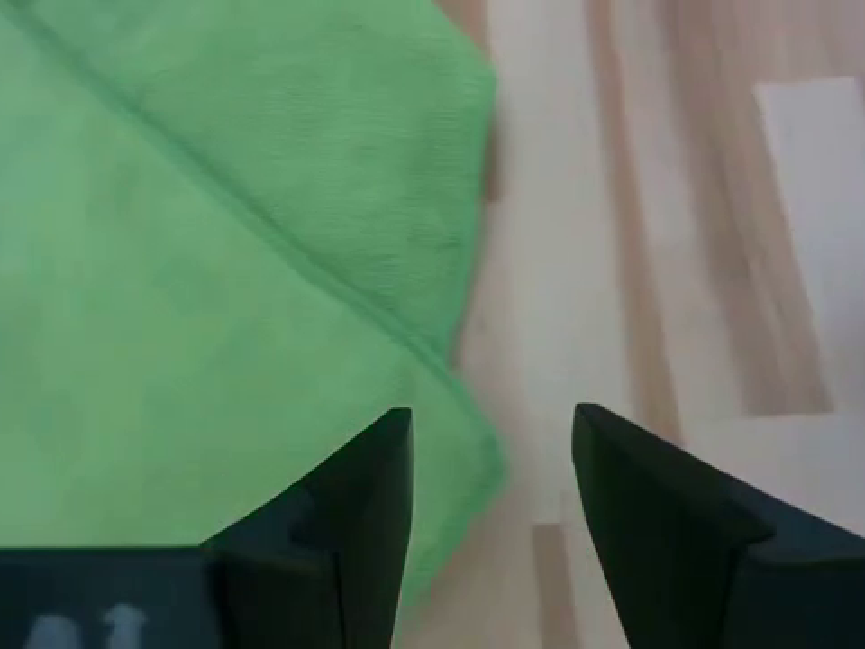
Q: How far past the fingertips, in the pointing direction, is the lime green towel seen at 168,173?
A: 11.8 cm
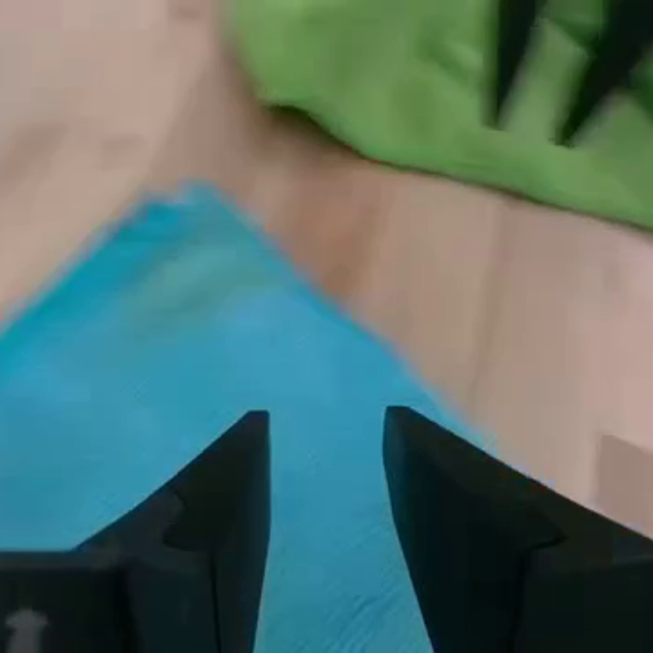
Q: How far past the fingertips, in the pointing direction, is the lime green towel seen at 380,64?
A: 15.8 cm
